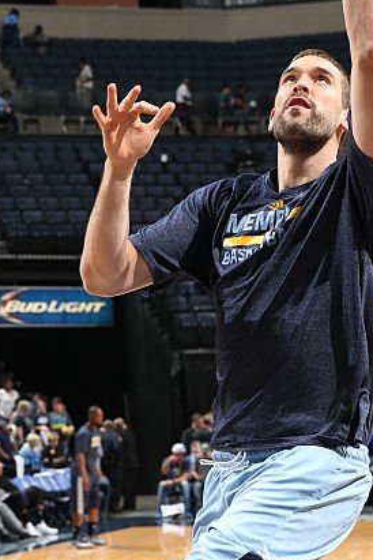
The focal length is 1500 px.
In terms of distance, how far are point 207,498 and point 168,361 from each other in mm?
22779

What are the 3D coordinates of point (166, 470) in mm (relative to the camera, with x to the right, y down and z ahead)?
(-285, 2731, 21429)

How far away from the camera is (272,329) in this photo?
335cm

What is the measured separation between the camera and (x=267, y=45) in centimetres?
3532

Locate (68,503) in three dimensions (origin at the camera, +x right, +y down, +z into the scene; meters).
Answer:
(-1.68, 3.18, 21.26)

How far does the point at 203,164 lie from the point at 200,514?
1051 inches

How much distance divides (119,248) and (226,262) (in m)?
0.26

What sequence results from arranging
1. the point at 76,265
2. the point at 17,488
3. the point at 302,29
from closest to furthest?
the point at 17,488 < the point at 76,265 < the point at 302,29

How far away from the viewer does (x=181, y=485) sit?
70.8 feet

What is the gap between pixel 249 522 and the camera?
10.5 ft

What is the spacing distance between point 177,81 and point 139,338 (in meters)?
8.88

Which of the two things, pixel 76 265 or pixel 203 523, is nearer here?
pixel 203 523

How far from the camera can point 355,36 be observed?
314 centimetres

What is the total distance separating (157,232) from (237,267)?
0.25 m

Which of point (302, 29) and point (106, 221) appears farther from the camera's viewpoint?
point (302, 29)

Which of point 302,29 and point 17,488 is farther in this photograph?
point 302,29

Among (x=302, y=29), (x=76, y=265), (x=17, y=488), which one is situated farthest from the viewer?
(x=302, y=29)

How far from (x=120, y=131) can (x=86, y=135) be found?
27.5 m

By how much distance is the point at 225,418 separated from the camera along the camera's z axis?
3.43 m

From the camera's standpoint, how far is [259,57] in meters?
35.0

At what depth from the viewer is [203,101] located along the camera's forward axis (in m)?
31.4

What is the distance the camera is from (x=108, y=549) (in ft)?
60.0

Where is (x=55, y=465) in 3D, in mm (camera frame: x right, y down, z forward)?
(-1927, 2708, 21904)
